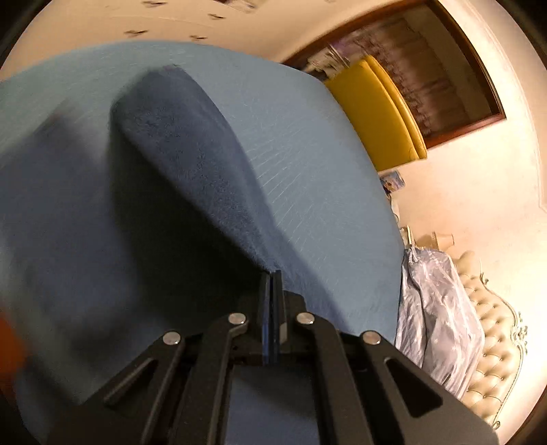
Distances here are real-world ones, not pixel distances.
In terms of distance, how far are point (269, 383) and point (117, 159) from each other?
1.144ft

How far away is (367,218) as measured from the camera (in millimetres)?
827

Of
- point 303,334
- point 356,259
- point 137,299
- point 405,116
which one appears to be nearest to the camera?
point 303,334

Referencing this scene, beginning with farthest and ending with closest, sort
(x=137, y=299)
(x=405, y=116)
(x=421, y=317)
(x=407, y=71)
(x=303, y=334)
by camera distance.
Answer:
(x=407, y=71) → (x=405, y=116) → (x=421, y=317) → (x=137, y=299) → (x=303, y=334)

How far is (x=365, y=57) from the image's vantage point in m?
1.00

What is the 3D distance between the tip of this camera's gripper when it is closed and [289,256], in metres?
0.24

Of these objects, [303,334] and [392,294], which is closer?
[303,334]

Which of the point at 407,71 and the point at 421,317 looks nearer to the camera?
the point at 421,317

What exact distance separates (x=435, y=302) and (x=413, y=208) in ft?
4.80

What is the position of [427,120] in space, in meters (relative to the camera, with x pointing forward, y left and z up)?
(1.896, -1.970, 1.331)

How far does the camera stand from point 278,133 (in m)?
0.48

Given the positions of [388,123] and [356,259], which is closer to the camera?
[356,259]

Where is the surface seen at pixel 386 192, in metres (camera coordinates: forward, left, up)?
(1.946, -1.181, 0.338)

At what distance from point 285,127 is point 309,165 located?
12.3 centimetres

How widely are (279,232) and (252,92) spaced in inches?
14.06

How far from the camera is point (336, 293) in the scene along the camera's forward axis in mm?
469

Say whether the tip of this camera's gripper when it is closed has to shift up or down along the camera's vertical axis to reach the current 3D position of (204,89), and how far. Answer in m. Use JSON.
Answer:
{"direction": "up", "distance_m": 0.295}

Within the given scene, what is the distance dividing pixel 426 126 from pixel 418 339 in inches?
98.99

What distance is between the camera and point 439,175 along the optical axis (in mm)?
1663

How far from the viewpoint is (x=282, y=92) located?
1.944 feet

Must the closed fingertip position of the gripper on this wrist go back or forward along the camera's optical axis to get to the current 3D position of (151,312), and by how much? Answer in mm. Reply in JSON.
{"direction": "forward", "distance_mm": 46}

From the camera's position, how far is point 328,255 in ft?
1.60

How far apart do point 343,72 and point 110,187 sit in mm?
1549

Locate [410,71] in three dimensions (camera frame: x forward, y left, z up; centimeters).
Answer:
(167.9, -173.2, 193.3)

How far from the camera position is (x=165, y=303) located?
191 millimetres

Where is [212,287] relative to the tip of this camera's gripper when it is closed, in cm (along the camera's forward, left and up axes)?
(10.5, 7.1, -3.8)

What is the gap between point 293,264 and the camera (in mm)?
367
